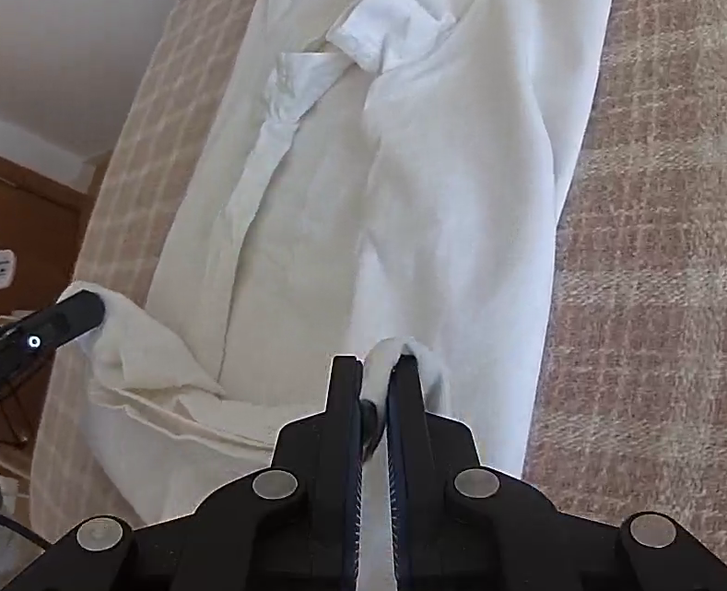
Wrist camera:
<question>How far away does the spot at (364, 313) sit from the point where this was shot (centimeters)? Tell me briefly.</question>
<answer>From the lens, the spot at (364, 313) is about 18.2 cm away.</answer>
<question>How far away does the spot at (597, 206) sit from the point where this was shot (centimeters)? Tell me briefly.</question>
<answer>From the lens, the spot at (597, 206) is about 15.3 cm away.</answer>
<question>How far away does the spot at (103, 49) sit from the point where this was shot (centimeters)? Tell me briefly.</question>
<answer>From the lens, the spot at (103, 49) is about 86.4 cm away.</answer>
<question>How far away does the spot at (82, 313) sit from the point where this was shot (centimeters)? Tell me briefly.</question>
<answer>From the lens, the spot at (82, 313) is about 25.3 cm away.</answer>
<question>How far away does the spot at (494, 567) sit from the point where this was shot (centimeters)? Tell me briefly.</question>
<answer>From the lens, the spot at (494, 567) is about 7.0 cm away.</answer>
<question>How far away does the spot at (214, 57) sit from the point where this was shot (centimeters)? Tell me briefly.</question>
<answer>From the lens, the spot at (214, 57) is about 38.0 cm away.</answer>
